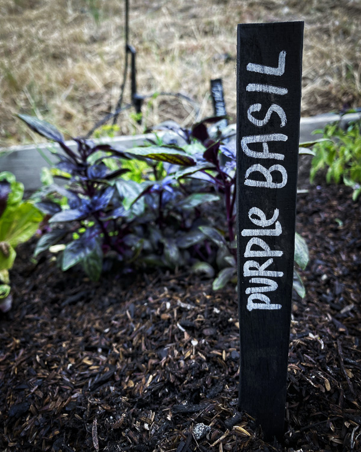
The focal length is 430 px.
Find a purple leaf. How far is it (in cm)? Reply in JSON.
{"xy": [68, 215], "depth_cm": 49.6}
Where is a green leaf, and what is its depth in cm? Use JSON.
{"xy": [163, 154], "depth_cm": 40.1}
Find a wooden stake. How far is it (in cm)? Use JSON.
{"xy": [267, 211], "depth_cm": 30.3}
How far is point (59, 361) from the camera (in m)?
0.46
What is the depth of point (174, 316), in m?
0.47
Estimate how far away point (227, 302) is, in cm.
47.9
